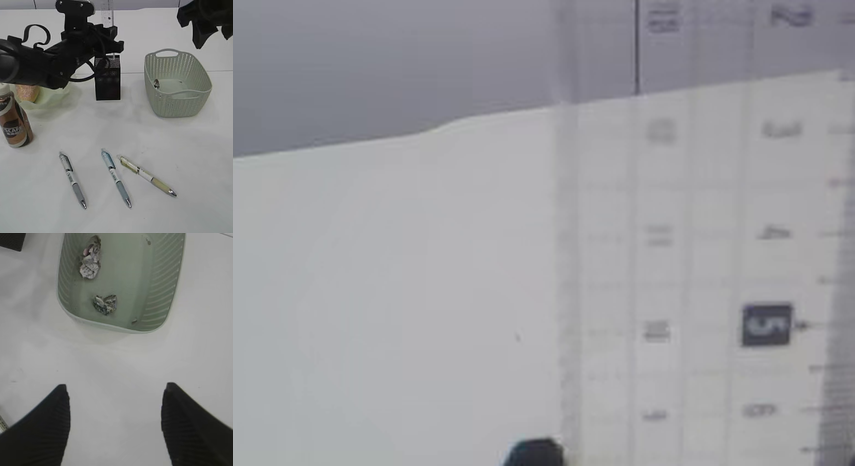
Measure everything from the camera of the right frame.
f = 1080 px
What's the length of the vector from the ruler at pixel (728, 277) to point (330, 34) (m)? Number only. 0.884
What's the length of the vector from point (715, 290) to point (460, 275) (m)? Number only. 0.532
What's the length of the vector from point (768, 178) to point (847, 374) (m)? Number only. 0.023
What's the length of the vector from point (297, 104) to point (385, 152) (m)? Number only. 0.178
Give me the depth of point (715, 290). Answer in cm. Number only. 10.5
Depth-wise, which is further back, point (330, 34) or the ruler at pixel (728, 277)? point (330, 34)
